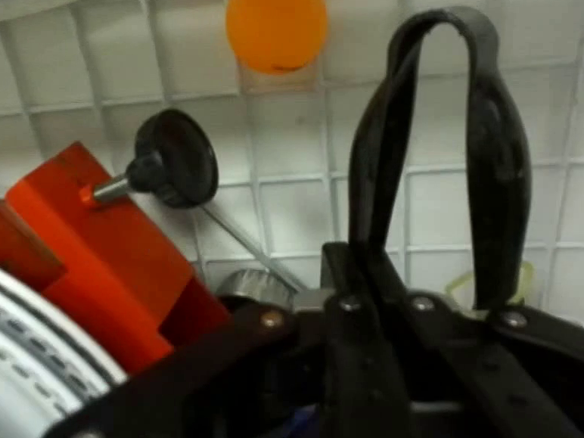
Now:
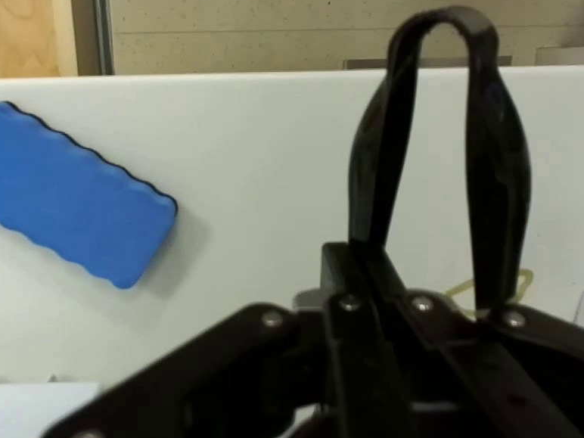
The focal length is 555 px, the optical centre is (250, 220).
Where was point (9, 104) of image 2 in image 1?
out of view
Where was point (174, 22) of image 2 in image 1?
out of view
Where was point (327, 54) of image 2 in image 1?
out of view
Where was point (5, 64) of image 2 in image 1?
out of view
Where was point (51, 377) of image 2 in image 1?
out of view
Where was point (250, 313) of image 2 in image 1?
on the gripper
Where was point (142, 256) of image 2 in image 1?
out of view
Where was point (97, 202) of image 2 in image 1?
out of view
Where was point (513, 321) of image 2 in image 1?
on the gripper
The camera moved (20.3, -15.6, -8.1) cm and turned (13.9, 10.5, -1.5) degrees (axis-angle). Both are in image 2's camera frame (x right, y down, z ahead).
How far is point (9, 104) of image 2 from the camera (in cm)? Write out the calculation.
Match in image 1: out of view, so can't triangulate
Estimated depth ~ 27.8 cm
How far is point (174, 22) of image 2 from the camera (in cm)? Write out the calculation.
Match in image 1: out of view, so can't triangulate
Estimated depth ~ 107.2 cm
